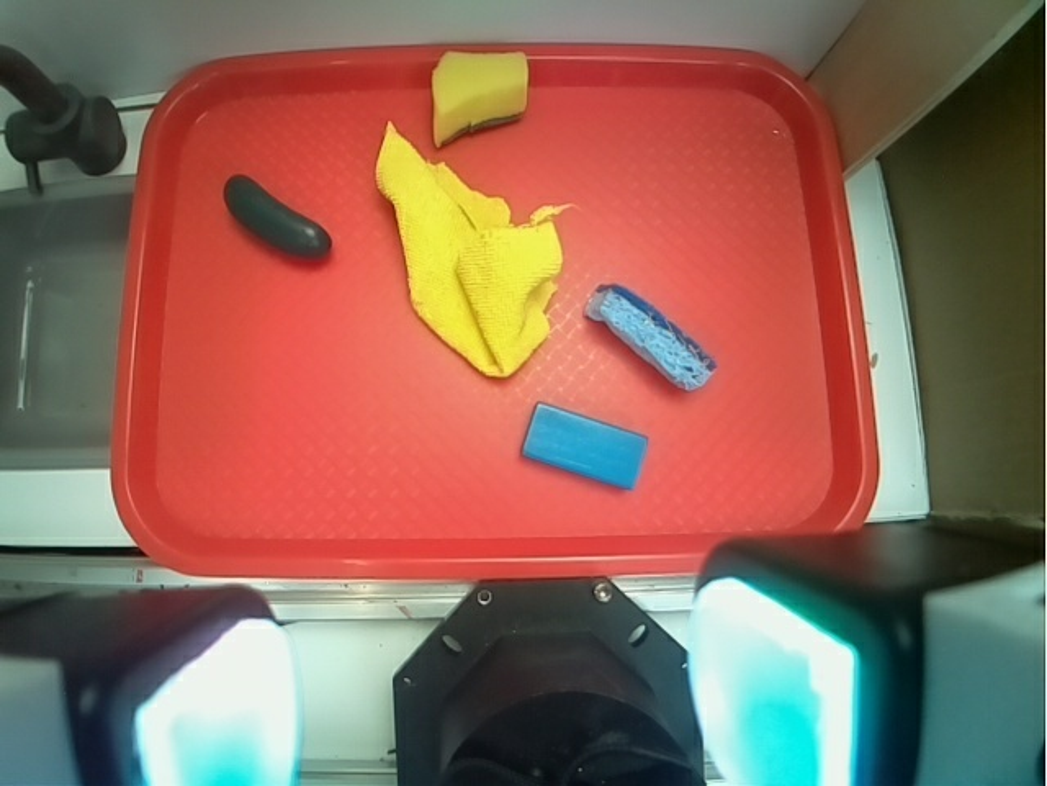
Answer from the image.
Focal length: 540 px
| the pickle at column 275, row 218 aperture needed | 2 centimeters. |
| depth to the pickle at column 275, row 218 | 28 centimeters. |
